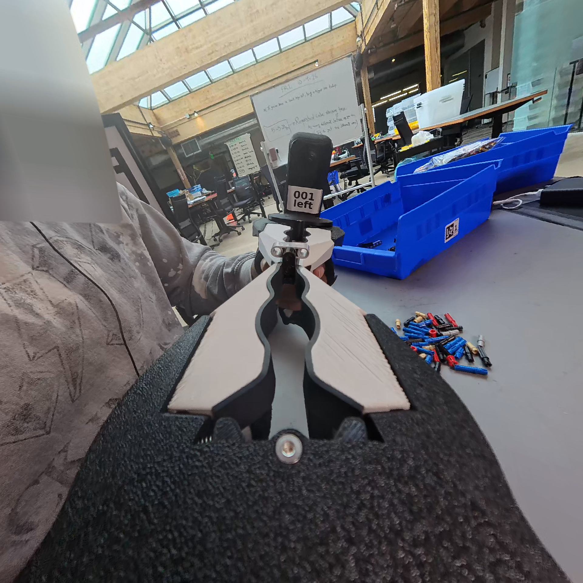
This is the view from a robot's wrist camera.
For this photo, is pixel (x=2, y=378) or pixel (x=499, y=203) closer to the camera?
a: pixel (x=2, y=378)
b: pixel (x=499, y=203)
a
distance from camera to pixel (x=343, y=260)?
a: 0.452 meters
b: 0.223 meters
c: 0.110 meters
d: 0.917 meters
a
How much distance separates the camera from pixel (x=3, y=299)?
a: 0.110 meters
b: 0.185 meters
b
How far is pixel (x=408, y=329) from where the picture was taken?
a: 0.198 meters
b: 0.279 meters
b
